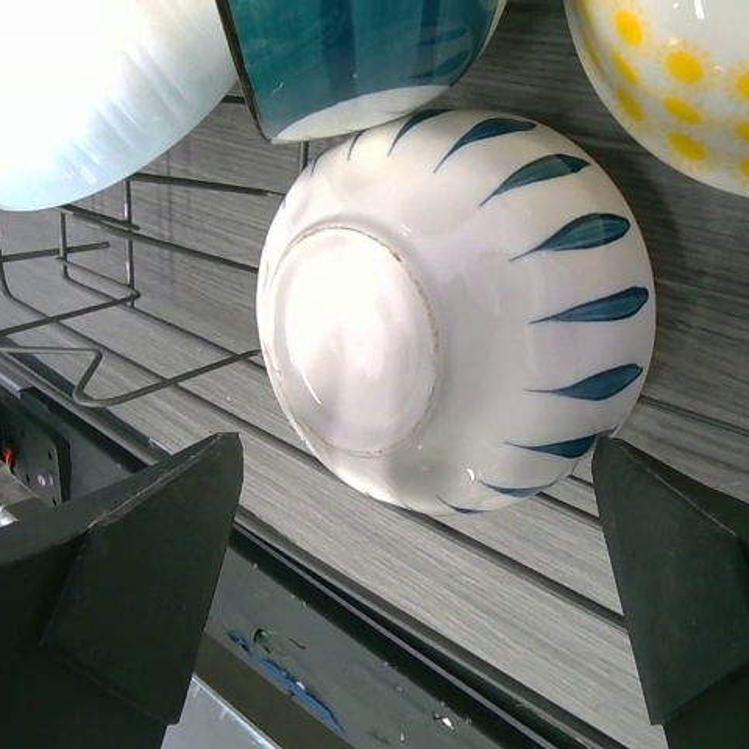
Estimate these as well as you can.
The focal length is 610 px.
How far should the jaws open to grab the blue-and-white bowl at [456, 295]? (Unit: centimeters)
I'd say 9.4cm.

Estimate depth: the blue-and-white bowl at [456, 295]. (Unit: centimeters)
Somewhere near 12.0cm.

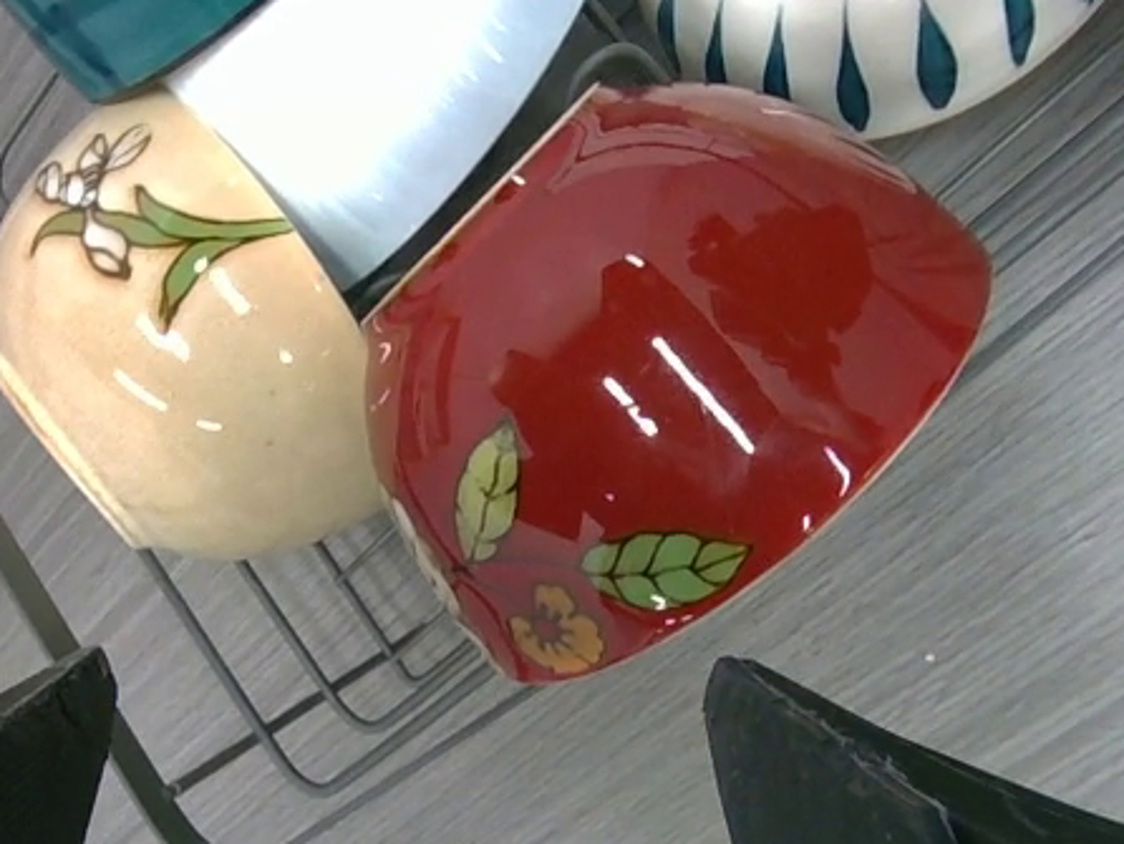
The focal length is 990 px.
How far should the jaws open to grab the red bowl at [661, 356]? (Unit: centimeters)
I'd say 9.5cm.

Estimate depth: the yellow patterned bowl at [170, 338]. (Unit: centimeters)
Somewhere near 19.0cm.

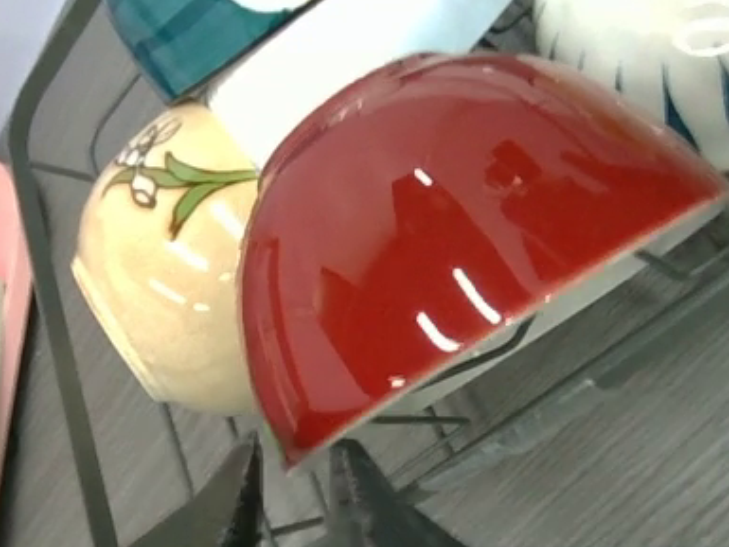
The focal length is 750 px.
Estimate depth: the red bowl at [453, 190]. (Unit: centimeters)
Somewhere near 13.0cm.

